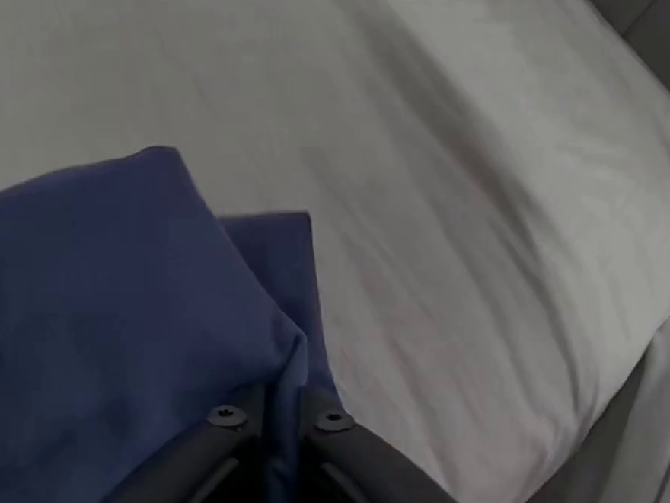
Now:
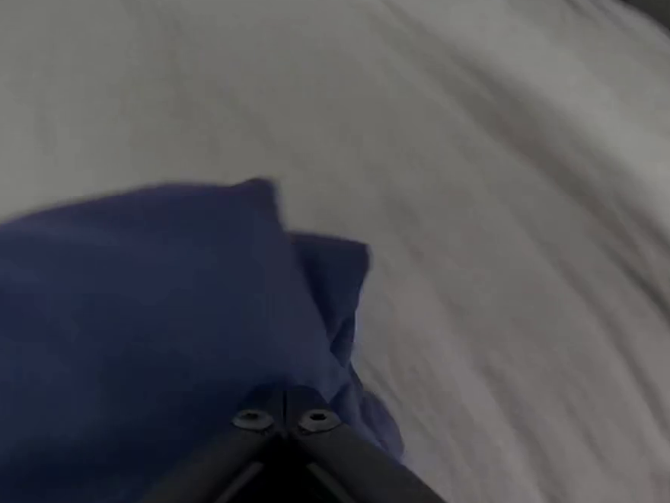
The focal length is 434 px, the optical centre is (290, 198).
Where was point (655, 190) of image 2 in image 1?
[559, 184]
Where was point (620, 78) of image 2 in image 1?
[547, 61]
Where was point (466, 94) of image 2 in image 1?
[400, 67]
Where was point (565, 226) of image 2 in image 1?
[472, 216]
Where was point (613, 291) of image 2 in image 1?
[505, 281]
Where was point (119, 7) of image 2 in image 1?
out of view
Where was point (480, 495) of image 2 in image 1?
hidden
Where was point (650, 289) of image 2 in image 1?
[538, 281]
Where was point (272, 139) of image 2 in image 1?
[214, 108]
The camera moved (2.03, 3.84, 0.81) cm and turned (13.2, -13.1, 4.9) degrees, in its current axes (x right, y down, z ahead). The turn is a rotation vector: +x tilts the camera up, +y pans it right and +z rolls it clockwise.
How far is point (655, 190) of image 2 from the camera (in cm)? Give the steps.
Match in image 1: (559, 184)
Lens distortion: too large to triangulate
Depth ≈ 24.2 cm
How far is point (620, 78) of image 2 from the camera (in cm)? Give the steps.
Match in image 1: (547, 61)
Lens distortion: too large to triangulate
Depth ≈ 38.2 cm
